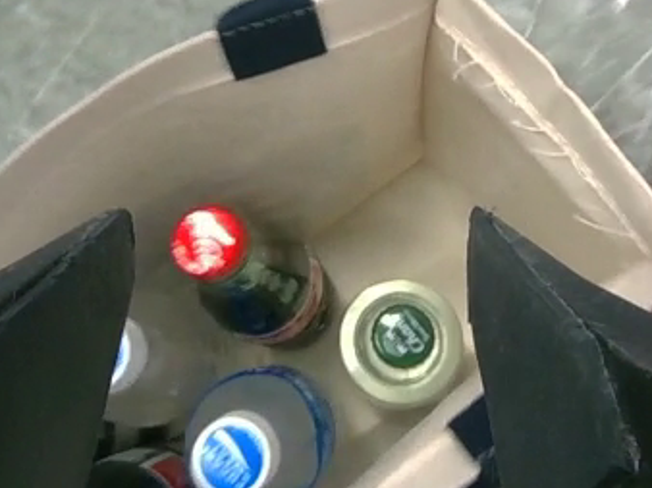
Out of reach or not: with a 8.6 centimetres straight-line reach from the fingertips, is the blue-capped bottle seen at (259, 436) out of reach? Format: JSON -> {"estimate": true}
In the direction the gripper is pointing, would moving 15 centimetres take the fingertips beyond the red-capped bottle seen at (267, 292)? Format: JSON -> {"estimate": true}
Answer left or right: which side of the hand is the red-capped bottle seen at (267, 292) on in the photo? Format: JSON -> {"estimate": "left"}
